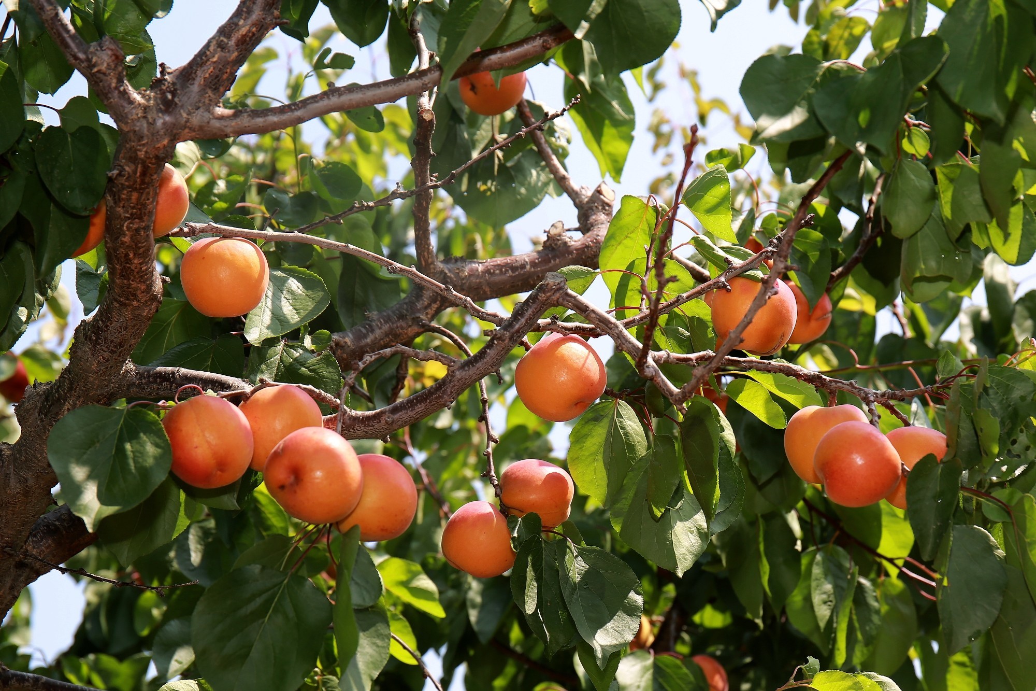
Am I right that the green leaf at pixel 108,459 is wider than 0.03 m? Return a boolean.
True
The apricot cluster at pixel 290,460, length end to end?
0.133 m
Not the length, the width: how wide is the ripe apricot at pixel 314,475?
0.045 m
